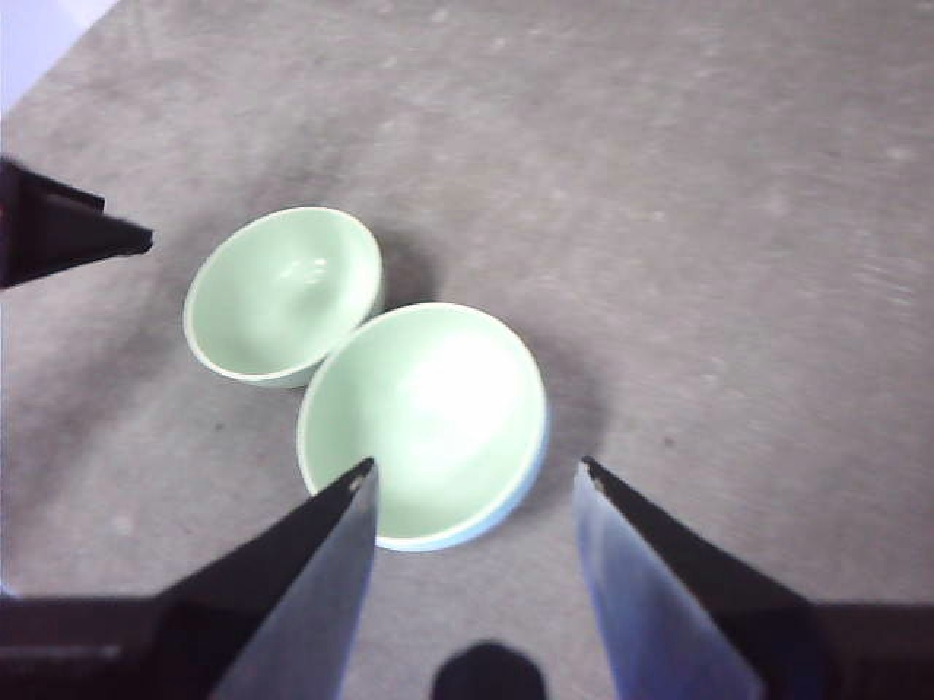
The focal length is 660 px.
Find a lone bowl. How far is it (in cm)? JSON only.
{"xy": [285, 292], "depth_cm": 49.8}
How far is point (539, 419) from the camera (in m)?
0.351
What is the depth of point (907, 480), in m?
0.343
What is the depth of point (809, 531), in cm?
34.2
